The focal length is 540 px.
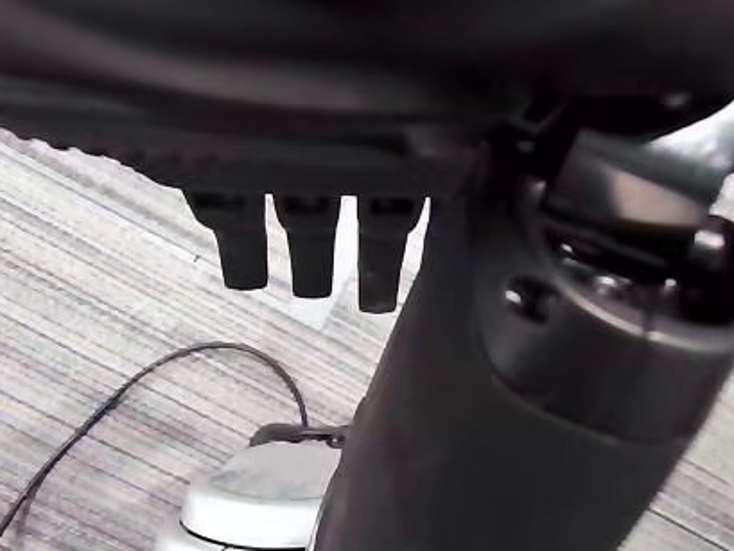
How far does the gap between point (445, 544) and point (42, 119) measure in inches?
3.06

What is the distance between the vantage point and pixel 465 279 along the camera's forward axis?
0.226ft

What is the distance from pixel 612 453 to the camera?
0.064 meters

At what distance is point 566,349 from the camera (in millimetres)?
60

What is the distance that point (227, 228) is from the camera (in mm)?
116

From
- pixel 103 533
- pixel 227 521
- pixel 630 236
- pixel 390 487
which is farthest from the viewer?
pixel 103 533

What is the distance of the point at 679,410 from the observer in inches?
2.39

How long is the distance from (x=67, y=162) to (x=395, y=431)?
0.664m

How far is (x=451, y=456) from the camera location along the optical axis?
0.074 meters

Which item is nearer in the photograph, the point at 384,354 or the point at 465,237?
the point at 465,237

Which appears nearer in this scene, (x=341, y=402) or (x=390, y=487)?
(x=390, y=487)

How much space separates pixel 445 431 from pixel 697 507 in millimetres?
783

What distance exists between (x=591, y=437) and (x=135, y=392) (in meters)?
0.601

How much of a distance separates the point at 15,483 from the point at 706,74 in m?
0.679

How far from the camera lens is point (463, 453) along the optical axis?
72mm

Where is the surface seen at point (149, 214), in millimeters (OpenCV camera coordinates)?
(-254, -69, 630)

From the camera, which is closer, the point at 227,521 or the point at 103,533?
the point at 227,521

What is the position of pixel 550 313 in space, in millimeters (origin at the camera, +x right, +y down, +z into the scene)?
(21, 5, 60)

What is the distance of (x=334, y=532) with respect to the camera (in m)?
0.103

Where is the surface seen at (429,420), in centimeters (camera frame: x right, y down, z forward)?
(0.9, 2.2, 7.6)

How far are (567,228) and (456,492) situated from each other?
0.041m

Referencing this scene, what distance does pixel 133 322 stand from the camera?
0.601 meters

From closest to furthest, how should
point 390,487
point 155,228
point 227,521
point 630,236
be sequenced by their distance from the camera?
point 630,236
point 390,487
point 227,521
point 155,228
